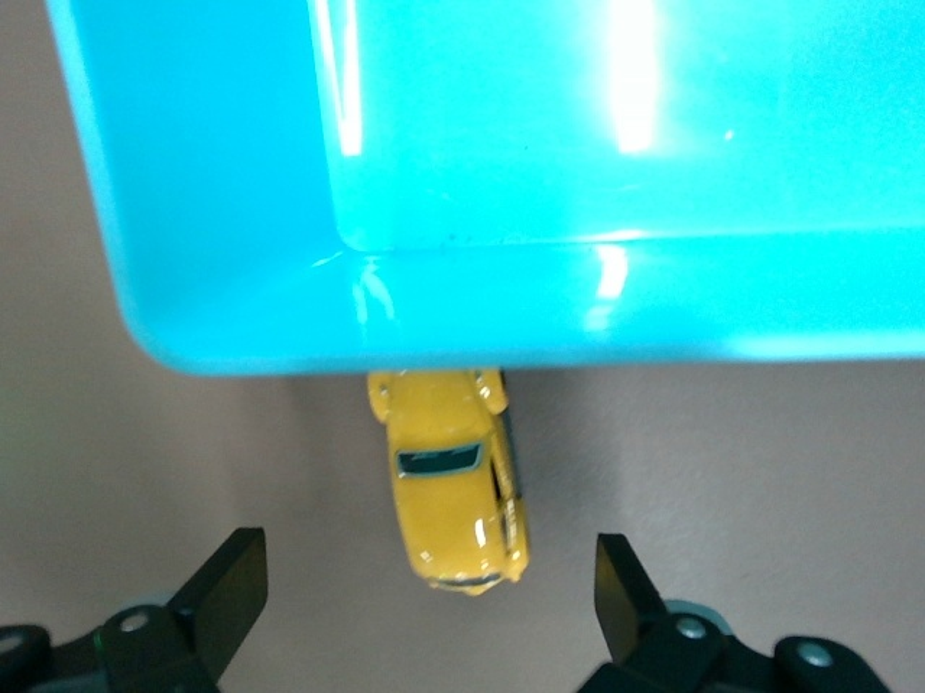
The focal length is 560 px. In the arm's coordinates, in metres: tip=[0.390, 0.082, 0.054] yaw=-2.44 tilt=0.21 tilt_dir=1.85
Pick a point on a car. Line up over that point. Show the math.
Car: at (450, 490)
Spot straight below the gripper: (443, 513)
Gap right in the image ~ 0.002 m
Gap up in the image ~ 0.009 m
Image right, in the arm's axes = (cos(yaw), sin(yaw)) = (cos(-2.44), sin(-2.44)) = (-0.764, -0.645)
Image up, in the arm's axes = (-sin(yaw), cos(yaw)) = (0.645, -0.764)
Move = gap right * image right + gap up * image up = 0.002 * (-0.764, -0.645) + 0.009 * (0.645, -0.764) = (0.004, -0.008) m
New position = tip + move = (0.390, 0.082) + (0.004, -0.008) = (0.394, 0.074) m
Length of the move = sqrt(0.004**2 + (-0.008)**2) = 0.009 m
Already lined up (within 0.02 m)? 0.009 < 0.02, so yes
